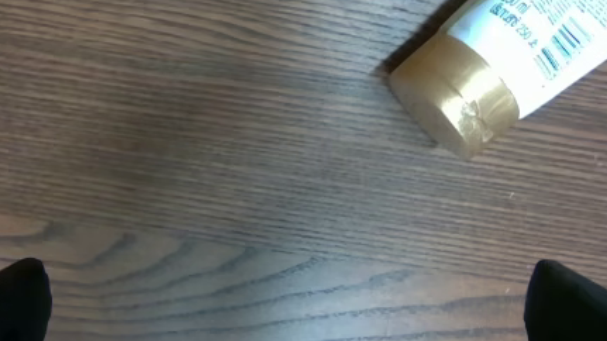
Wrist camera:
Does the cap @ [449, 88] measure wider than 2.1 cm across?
Yes
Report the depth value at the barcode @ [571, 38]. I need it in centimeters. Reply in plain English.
It's 17.0 cm away.
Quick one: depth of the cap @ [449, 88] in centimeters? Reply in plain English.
I'd say 17.2 cm.
